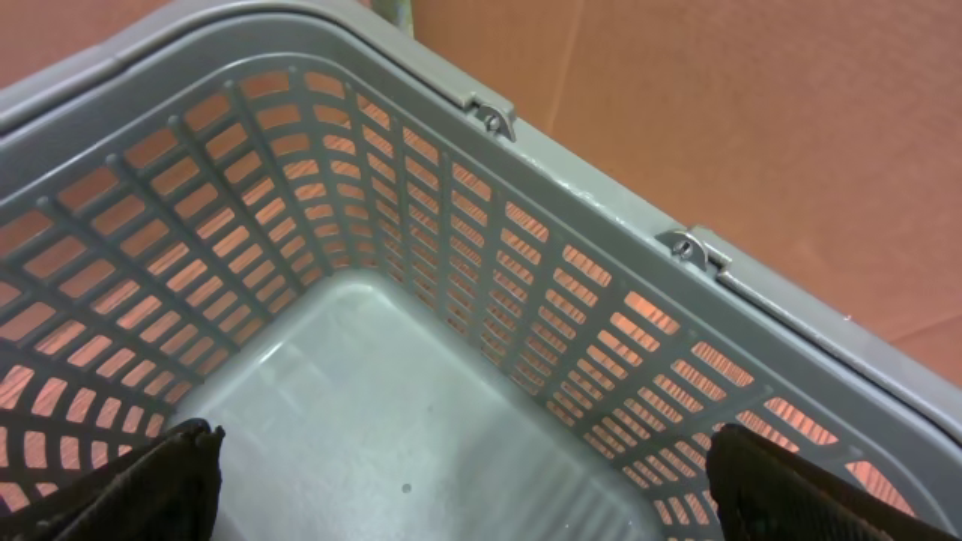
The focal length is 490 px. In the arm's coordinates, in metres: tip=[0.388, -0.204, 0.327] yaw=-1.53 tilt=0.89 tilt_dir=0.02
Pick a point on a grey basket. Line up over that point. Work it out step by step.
Grey basket: pixel (603, 196)
Spot straight below the gripper: (464, 497)
Gap right in the image ≈ 0.056 m
Gap up in the image ≈ 0.113 m
Image right, in the arm's axes = (cos(yaw), sin(yaw)) = (cos(-1.53), sin(-1.53)) = (0.041, -0.999)
Image up, in the arm's axes = (-sin(yaw), cos(yaw)) = (0.999, 0.041)
Move = gap right × image right + gap up × image up = 0.056 × (0.041, -0.999) + 0.113 × (0.999, 0.041) = (0.115, -0.051) m
Goal = tip + move = (0.388, -0.204) + (0.115, -0.051) = (0.503, -0.255) m
Distance to move = √(0.115² + (-0.051)²) = 0.126 m
Already lined up (within 0.02 m)? 0.126 ≥ 0.02, so no
